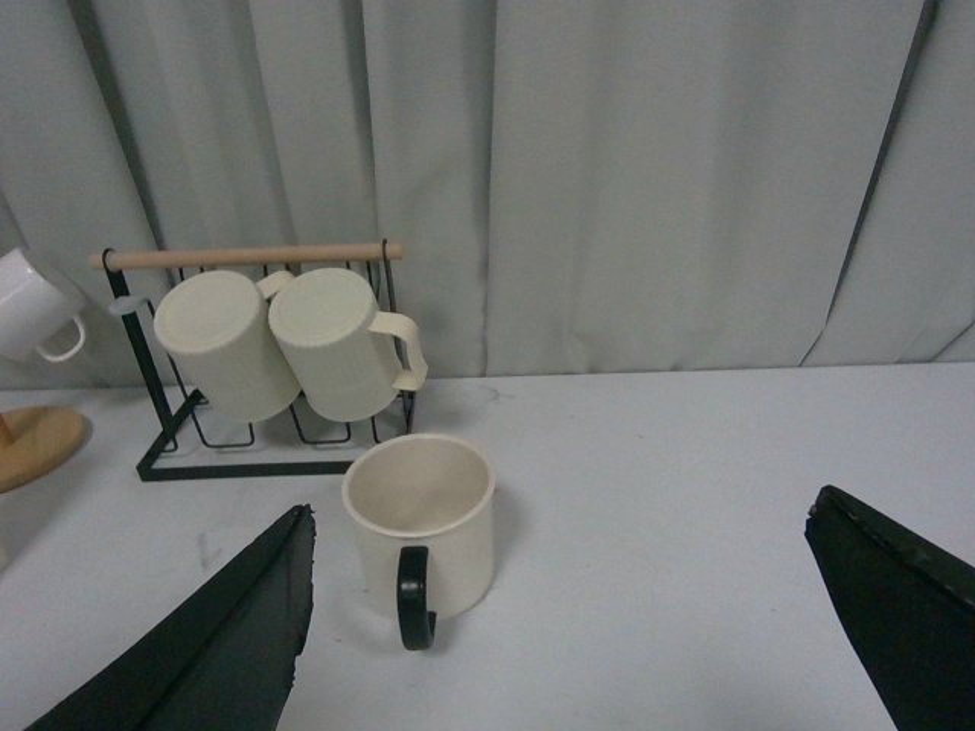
- the small white mug @ (210, 319) horizontal offset from tool tip: Left by 19.9 centimetres.
- end effector to the cup @ (418, 491) axial: 25.7 centimetres.
- the small white mug @ (210, 319) forward distance from tips along the approach axis: 30.0 centimetres.
